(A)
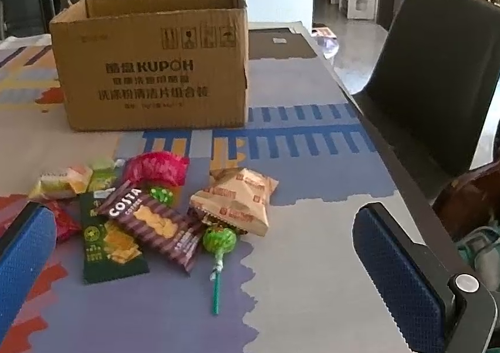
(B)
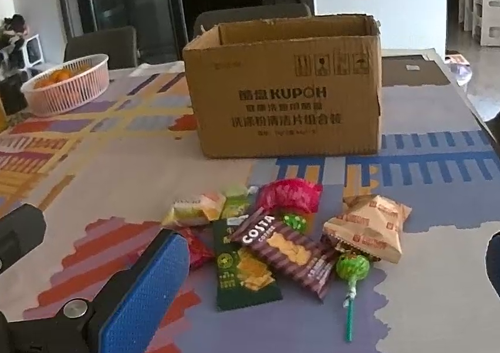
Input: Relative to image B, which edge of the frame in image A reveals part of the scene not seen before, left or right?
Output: Right.
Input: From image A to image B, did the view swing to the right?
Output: No.
